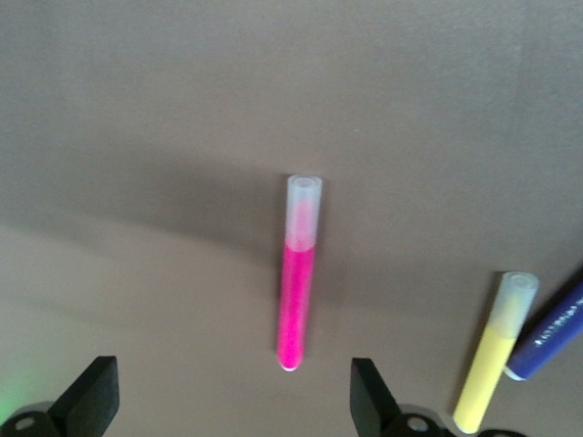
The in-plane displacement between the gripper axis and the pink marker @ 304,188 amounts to 3 centimeters to the right and 8 centimeters up.
